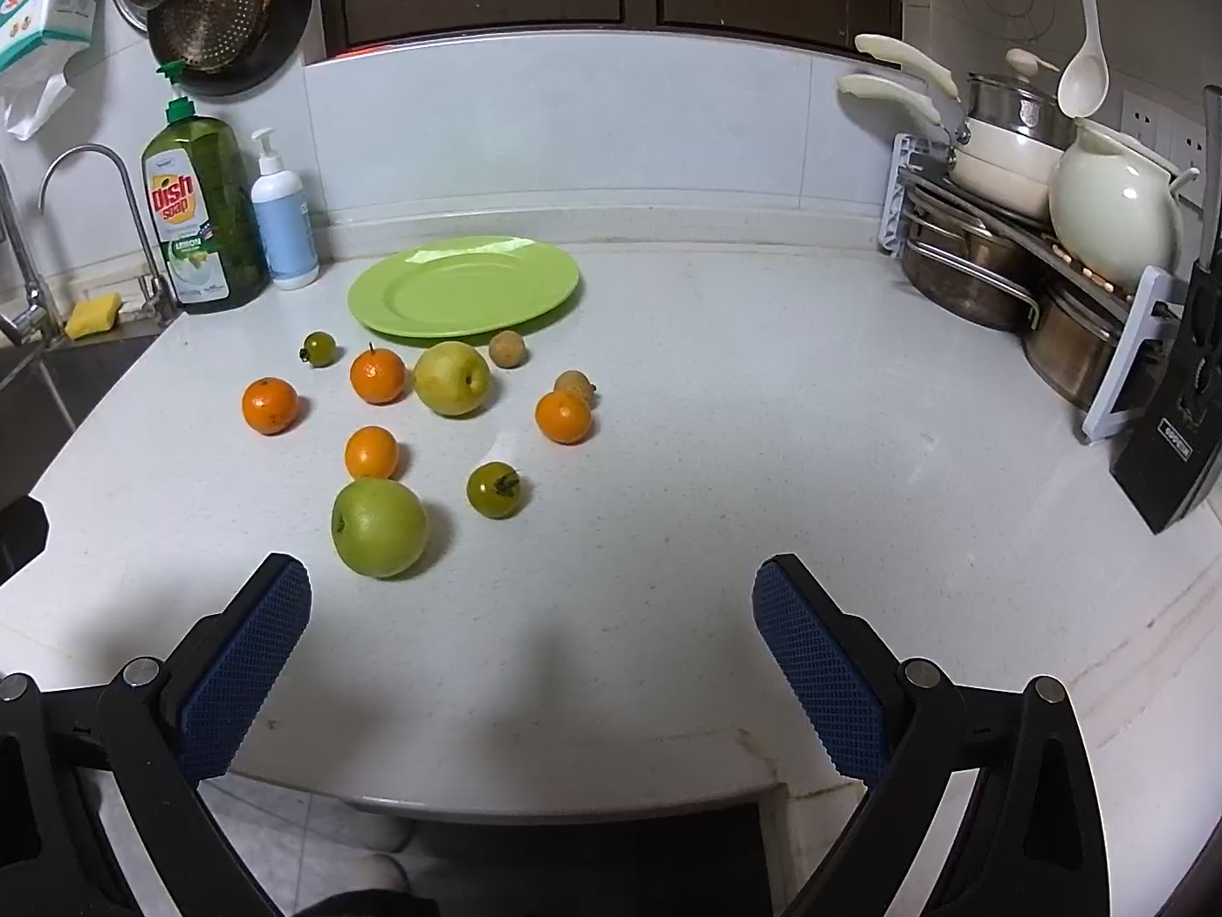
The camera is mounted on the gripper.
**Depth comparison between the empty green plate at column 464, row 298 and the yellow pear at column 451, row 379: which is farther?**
The empty green plate

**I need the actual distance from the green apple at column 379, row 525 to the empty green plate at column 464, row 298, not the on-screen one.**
31.0 centimeters

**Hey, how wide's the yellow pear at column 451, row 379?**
5.3 centimeters

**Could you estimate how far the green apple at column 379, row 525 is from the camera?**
23.8 centimeters

